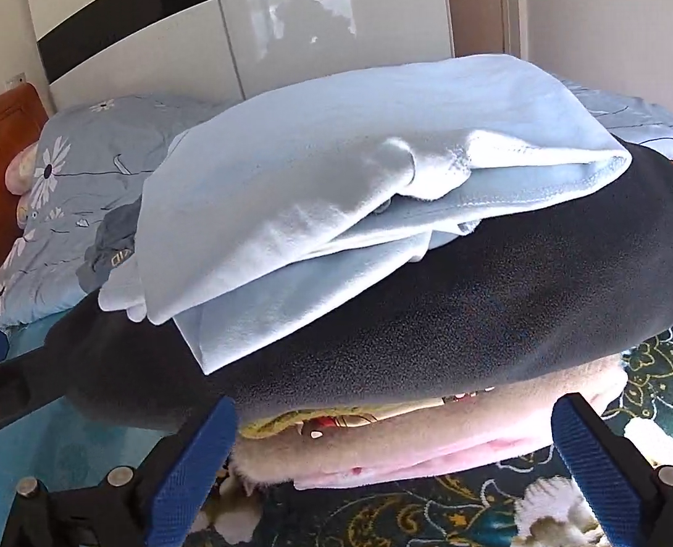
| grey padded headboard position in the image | Not in this picture. |
